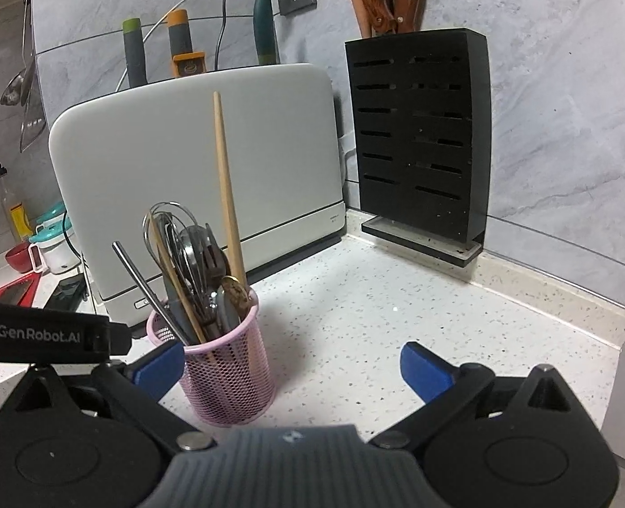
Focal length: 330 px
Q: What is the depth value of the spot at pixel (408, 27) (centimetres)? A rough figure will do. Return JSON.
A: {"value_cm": 31}
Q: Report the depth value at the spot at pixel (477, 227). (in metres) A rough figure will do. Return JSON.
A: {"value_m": 0.35}
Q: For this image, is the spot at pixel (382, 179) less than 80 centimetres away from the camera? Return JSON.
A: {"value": true}
